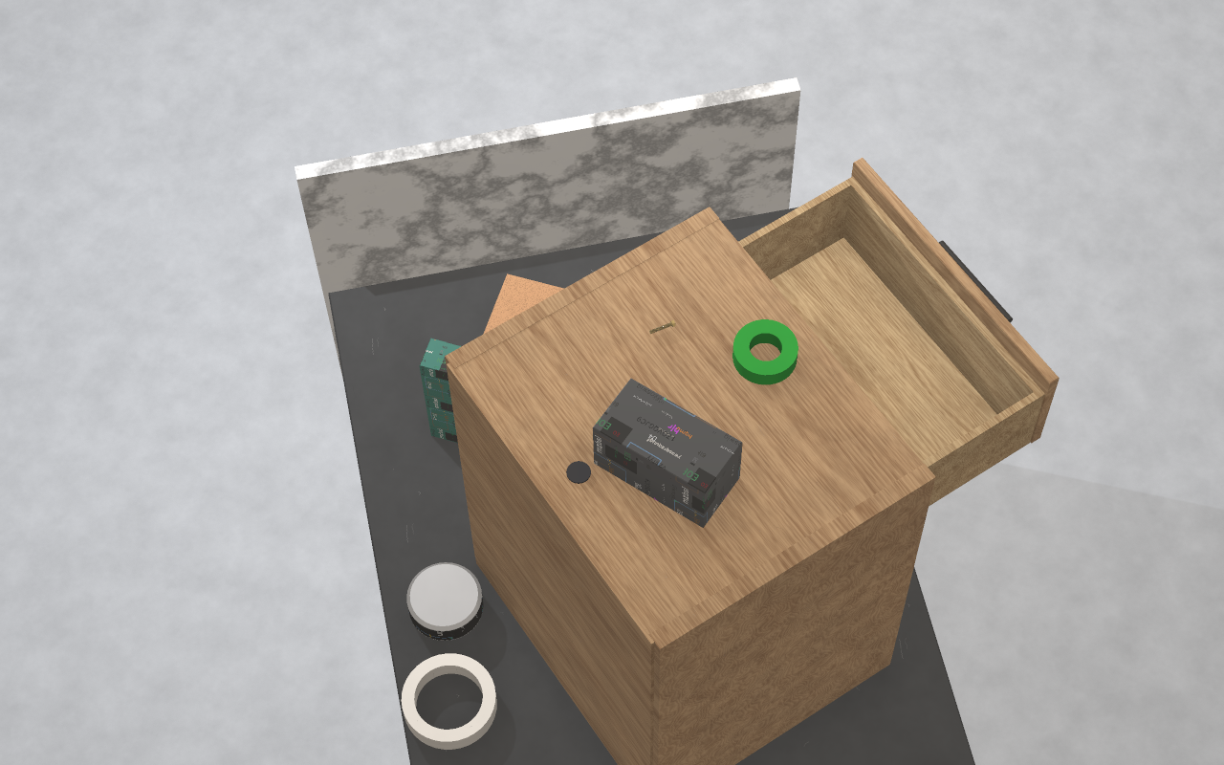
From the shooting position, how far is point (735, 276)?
2229mm

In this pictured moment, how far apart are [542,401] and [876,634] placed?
1.598 ft

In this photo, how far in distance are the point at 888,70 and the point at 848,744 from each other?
1675 mm

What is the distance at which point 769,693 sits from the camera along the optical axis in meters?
2.32

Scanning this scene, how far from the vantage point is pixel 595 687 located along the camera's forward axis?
7.689ft

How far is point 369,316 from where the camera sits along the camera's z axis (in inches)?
108.03

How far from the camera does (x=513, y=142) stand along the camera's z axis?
2718 millimetres

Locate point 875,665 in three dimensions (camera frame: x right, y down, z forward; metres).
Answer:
(0.292, 0.313, 2.473)

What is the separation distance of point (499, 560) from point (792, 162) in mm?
738

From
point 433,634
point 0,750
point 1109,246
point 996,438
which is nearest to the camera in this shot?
point 996,438

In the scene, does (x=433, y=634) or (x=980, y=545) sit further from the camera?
(x=980, y=545)

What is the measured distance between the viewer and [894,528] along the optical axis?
2.16 meters

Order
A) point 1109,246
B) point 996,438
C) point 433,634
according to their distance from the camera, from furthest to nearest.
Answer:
point 1109,246
point 433,634
point 996,438

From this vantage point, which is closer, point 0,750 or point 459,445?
point 459,445

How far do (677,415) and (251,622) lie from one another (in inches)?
56.32

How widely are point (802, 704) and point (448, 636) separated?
1.335 feet

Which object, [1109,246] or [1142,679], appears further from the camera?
[1109,246]

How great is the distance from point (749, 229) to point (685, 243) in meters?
0.56

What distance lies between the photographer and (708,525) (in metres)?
2.09

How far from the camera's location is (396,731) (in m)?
3.24

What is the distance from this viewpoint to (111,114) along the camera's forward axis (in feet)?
12.48

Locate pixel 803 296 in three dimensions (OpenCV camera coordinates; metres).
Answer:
(0.205, -0.092, 2.384)

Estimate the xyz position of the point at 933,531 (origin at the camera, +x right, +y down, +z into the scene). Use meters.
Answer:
(0.489, 0.226, 3.388)
